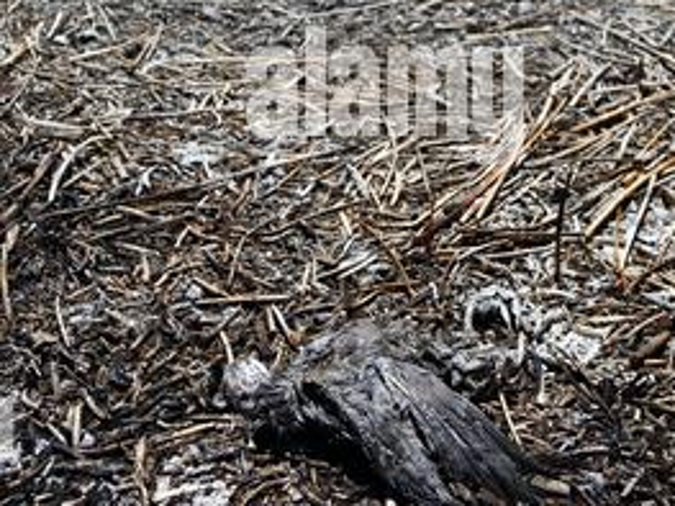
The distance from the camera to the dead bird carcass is 93 centimeters.
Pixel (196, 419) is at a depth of 94 centimeters.
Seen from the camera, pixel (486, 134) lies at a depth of 109 centimeters.
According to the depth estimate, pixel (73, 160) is 106 centimeters from the camera.
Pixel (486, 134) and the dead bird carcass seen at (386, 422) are 30 centimeters apart.
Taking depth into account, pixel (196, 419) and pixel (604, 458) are 34 centimeters apart.
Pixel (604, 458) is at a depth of 93 centimeters.
